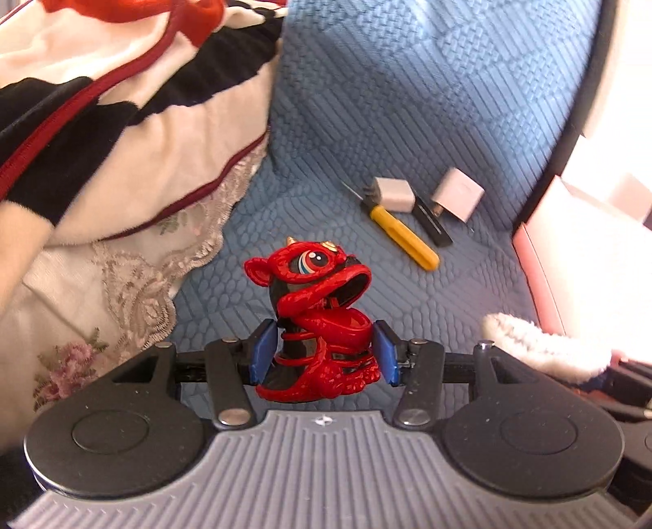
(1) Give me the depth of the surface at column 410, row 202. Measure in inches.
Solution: The depth is 13.9 in.
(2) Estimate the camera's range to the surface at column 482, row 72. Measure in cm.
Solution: Looks like 26.4 cm.
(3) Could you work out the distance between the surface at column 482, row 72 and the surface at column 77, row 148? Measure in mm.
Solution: They're about 370 mm apart.
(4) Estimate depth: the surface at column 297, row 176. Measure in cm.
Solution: Depth: 37.2 cm.
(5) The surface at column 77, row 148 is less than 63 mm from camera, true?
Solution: No
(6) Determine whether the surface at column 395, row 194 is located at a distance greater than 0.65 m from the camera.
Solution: No
